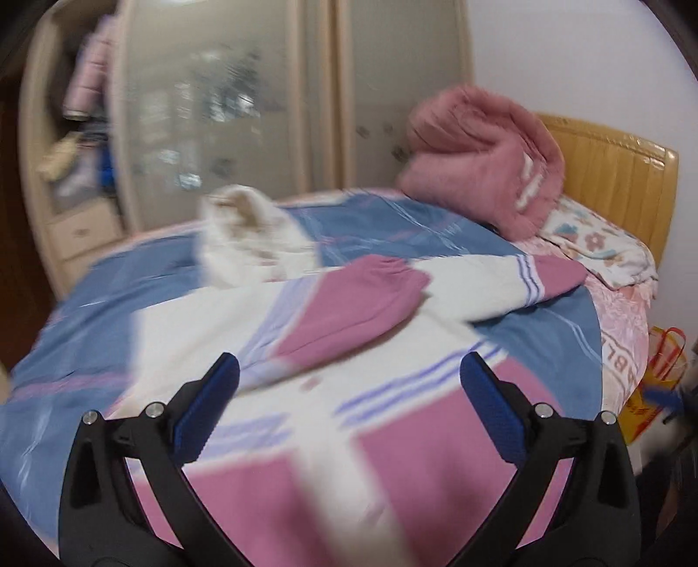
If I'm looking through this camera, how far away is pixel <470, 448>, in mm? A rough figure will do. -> around 194 millimeters
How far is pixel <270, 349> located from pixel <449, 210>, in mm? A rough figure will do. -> around 705 millimeters
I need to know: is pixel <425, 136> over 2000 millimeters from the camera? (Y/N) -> N
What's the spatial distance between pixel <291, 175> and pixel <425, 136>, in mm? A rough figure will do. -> around 587 millimeters
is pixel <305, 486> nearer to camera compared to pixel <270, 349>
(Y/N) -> Y
